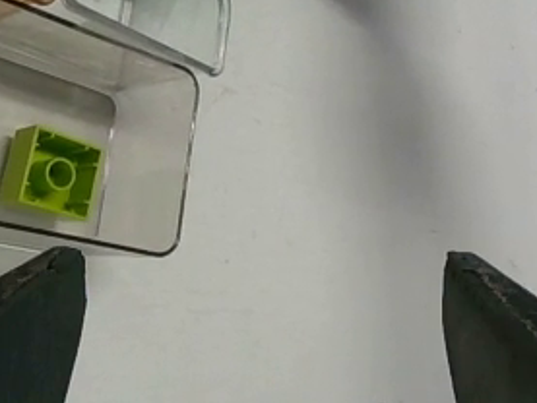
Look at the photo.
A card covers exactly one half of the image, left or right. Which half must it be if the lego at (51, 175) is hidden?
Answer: left
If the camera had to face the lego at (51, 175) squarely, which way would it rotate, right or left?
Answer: left
